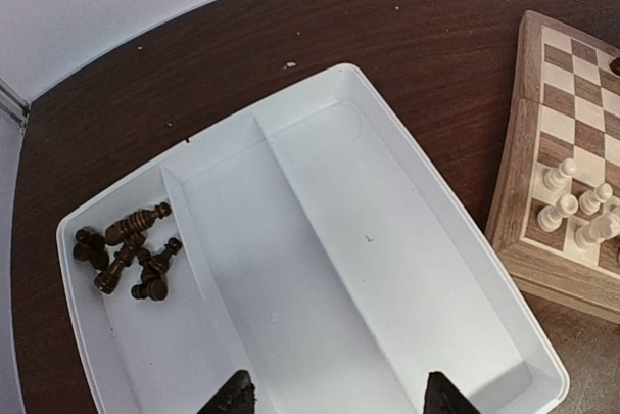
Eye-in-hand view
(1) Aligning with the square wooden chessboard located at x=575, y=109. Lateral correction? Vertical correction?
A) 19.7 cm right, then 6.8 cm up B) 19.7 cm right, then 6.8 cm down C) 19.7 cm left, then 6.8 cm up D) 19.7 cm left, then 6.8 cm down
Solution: A)
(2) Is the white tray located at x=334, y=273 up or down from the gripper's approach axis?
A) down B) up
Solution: A)
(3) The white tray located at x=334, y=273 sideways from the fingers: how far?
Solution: 0.3 cm left
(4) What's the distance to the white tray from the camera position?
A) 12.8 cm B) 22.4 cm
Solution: B)
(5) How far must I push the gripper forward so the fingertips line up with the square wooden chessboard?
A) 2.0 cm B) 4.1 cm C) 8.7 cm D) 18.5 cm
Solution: D)
